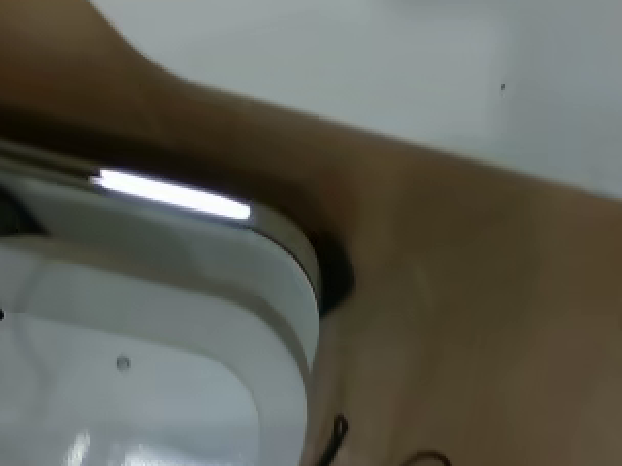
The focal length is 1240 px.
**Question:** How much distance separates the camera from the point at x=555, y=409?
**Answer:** 111 centimeters.

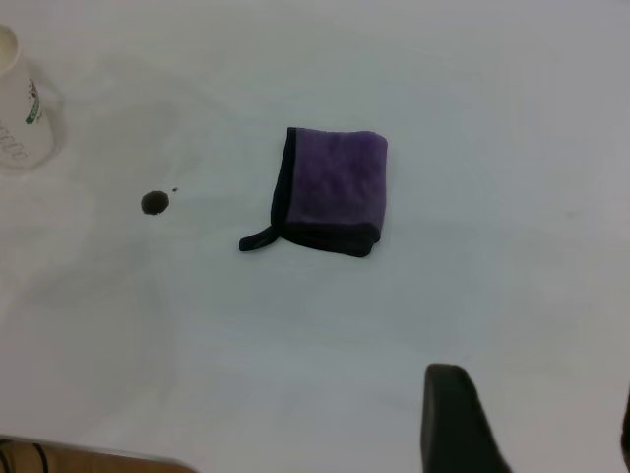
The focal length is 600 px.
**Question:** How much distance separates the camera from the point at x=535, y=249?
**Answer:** 54 centimeters.

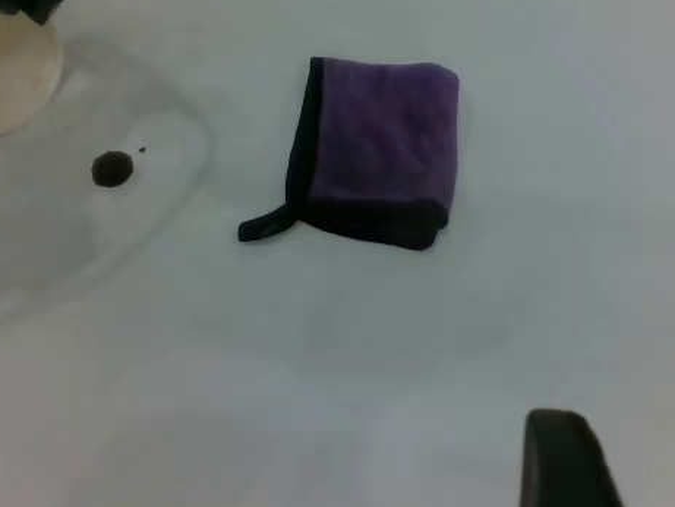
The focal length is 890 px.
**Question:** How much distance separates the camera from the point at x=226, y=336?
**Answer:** 52 centimeters.

